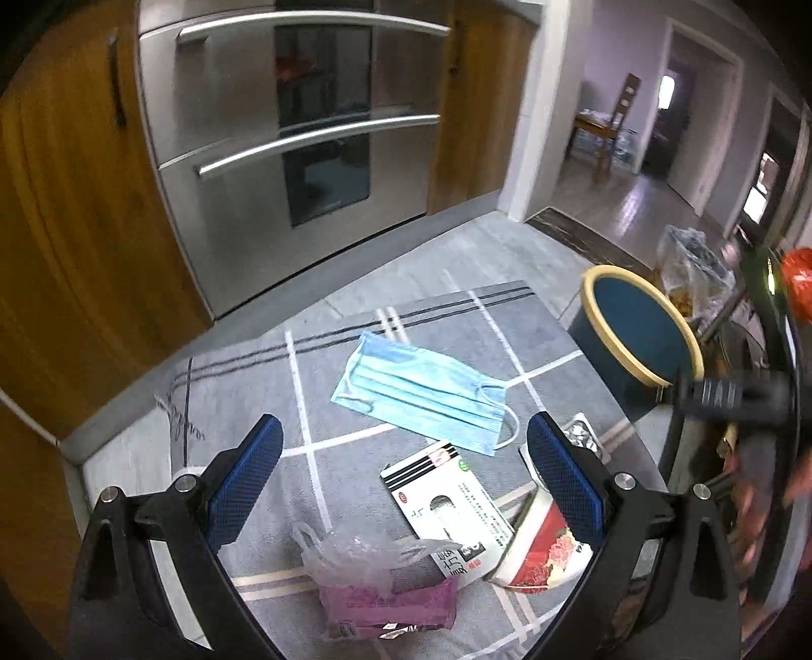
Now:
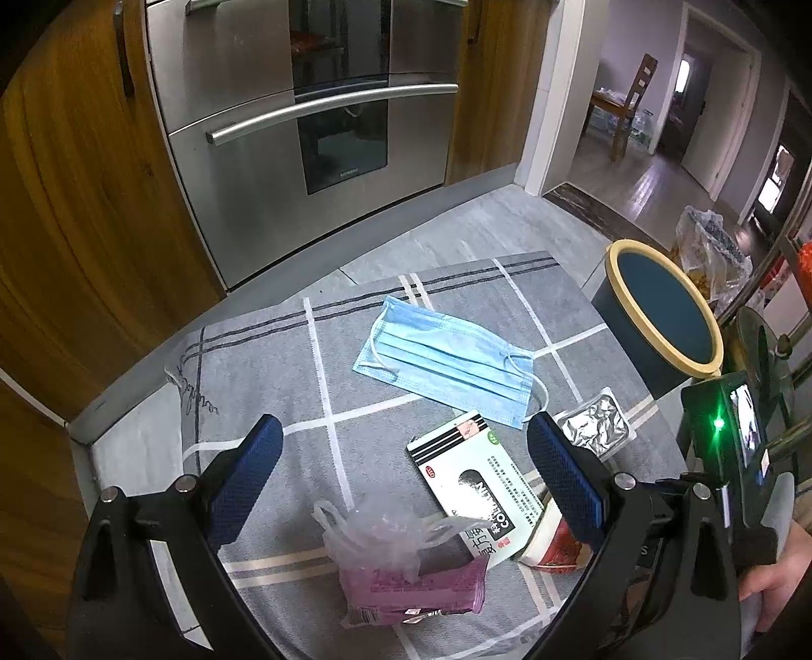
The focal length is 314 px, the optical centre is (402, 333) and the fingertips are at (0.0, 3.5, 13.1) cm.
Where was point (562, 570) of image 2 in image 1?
[533, 590]
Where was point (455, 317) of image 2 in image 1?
[428, 350]
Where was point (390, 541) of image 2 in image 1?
[364, 561]
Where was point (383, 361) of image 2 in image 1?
[359, 393]
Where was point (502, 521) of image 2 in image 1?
[472, 544]
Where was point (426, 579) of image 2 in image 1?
[399, 596]
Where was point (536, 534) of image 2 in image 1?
[507, 556]
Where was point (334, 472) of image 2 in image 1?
[313, 497]
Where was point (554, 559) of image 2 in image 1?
[525, 580]
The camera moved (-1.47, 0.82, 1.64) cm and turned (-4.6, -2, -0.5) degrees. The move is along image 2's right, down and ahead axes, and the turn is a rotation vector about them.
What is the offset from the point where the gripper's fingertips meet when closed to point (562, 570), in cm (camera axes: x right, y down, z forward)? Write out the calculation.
Match in image 1: (533, 590)
Lens distortion: too large to triangulate
Depth by eye ~ 17.9 cm
Right of the camera ~ 13.4 cm
Down from the camera ~ 19.8 cm
Offset = (right, down, depth) - fingertips = (13.4, 19.8, 17.9) - (0.0, 3.5, 13.1) = (13.4, 16.3, 4.8) cm
Between the fingers? no
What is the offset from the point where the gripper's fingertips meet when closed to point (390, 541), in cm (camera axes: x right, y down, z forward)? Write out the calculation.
Match in image 1: (364, 561)
Lens distortion: too large to triangulate
Depth by eye ~ 16.8 cm
Right of the camera ~ -0.8 cm
Down from the camera ~ 13.3 cm
Offset = (right, down, depth) - fingertips = (-0.8, 13.3, 16.8) - (0.0, 3.5, 13.1) = (-0.8, 9.8, 3.7) cm
Between the fingers? no
